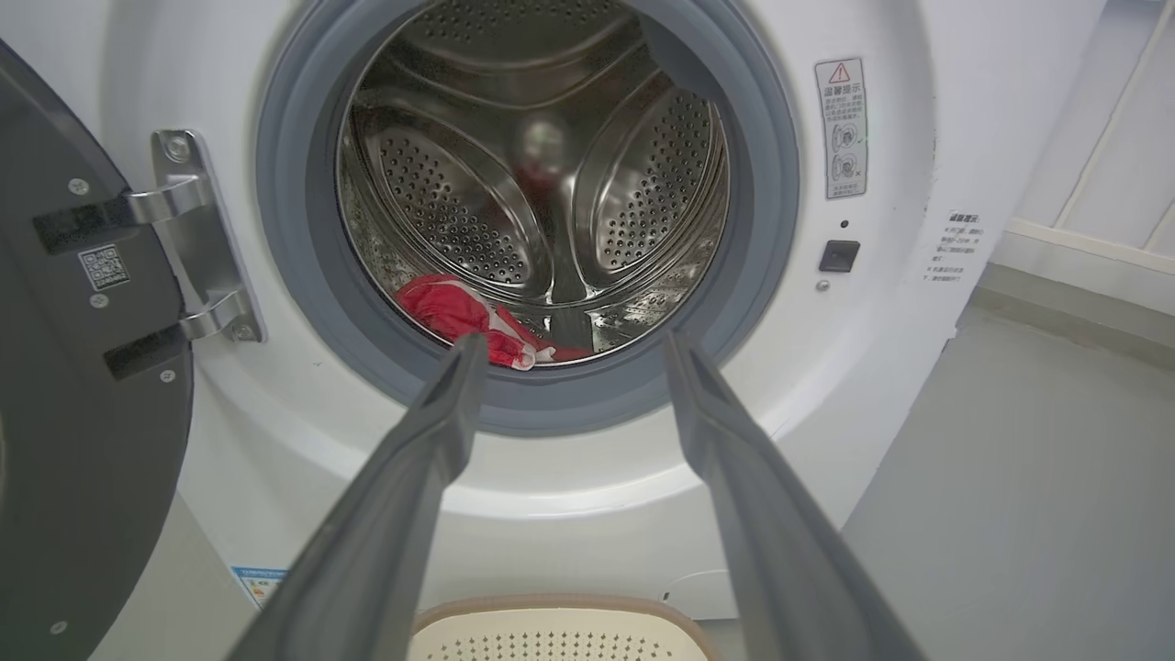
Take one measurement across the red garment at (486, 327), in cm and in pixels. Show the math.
Physical size ≈ 17.2 cm
Opposite edges: (408, 284), (548, 362)
Size in pixels = √((548 − 408)² + (362 − 284)²) = 160 px
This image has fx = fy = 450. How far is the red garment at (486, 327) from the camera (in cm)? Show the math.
Distance = focal length × physical size / size in pixels = 450 × 17.2 / 160 = 48.4 cm
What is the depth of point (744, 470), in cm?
6.8
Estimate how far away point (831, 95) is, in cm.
25.3
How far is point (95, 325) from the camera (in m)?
0.22
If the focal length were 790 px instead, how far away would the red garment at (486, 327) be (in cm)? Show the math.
Distance = focal length × physical size / size in pixels = 790 × 17.2 / 160 = 84.9 cm
